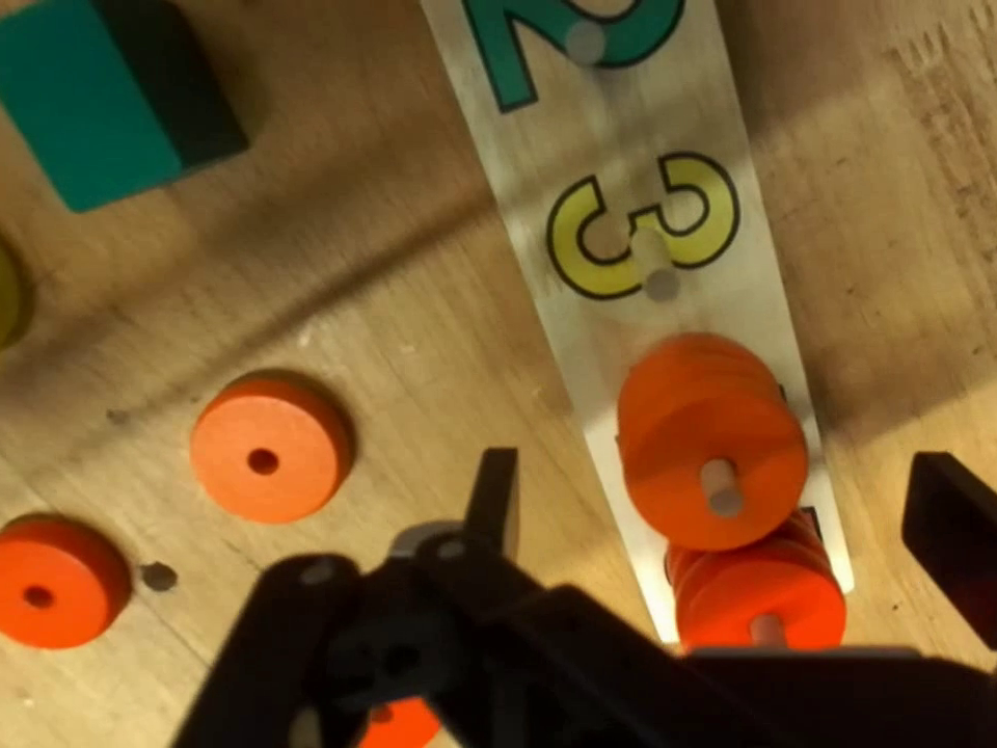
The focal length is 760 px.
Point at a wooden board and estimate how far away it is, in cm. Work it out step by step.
Location: (610, 138)
Edges: (545, 328), (773, 246)
Apparent size = √((773 − 545)² + (328 − 246)²) = 242 px
Physical size ≈ 5.5 cm
Distance from the camera = focal length × physical size ÷ apparent size = 760 × 5.5 ÷ 242 = 17.3 cm
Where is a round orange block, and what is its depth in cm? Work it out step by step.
Location: (47, 583)
Edges: (1, 631), (98, 534)
Apparent size = √((98 − 1)² + (631 − 534)²) = 137 px
Physical size ≈ 3.7 cm
Distance from the camera = focal length × physical size ÷ apparent size = 760 × 3.7 ÷ 137 = 20.5 cm
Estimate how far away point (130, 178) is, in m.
0.135
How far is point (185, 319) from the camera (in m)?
0.180
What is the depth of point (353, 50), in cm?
15.8
